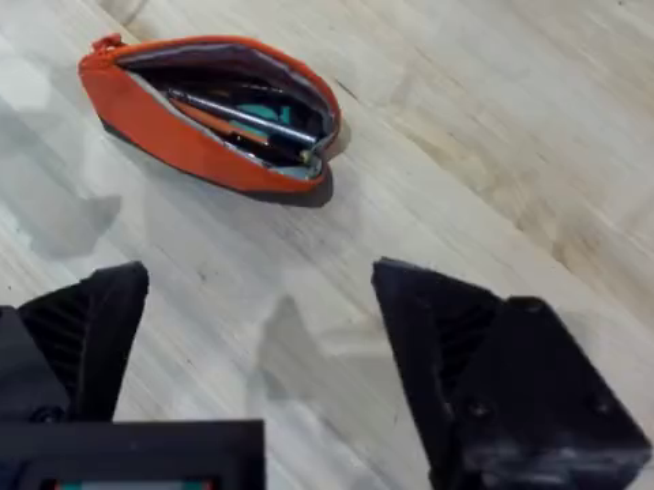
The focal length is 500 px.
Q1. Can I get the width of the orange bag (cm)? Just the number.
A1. 11.4

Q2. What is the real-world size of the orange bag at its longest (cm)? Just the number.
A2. 21.2

